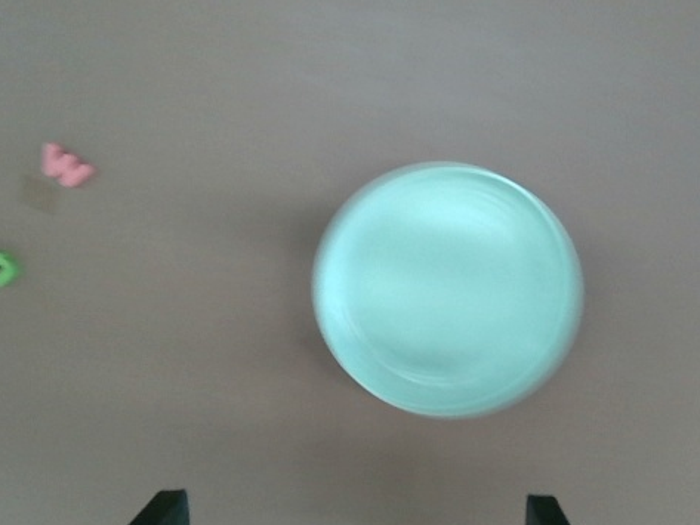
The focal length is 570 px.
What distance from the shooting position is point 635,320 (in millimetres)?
446

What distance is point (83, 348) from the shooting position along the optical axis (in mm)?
506

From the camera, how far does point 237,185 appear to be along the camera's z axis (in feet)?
1.51

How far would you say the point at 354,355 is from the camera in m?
0.46

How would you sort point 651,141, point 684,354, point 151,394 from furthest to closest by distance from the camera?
point 151,394, point 684,354, point 651,141

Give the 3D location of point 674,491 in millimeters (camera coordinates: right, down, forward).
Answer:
(287, 203, 471)

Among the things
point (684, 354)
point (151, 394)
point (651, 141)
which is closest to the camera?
point (651, 141)

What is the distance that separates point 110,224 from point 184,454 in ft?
0.69

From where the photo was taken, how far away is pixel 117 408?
51.4 cm

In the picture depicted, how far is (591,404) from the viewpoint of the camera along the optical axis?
0.47 meters

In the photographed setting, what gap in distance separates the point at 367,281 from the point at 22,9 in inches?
12.71

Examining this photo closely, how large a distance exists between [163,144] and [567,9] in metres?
0.32

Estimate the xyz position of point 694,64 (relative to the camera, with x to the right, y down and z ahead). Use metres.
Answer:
(0.250, -0.145, 0.402)

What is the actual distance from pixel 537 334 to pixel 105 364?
1.201ft

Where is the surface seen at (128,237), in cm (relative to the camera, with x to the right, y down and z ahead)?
(-17.8, -2.0, 48.0)

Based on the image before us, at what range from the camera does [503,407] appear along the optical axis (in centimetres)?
47.3

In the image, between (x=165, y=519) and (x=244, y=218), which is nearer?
(x=165, y=519)

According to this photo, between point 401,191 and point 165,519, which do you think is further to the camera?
point 401,191

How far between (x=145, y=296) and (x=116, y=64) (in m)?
0.18

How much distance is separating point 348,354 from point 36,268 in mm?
268

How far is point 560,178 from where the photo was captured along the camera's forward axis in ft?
1.41

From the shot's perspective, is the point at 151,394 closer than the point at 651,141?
No

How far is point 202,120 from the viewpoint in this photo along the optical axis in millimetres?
453
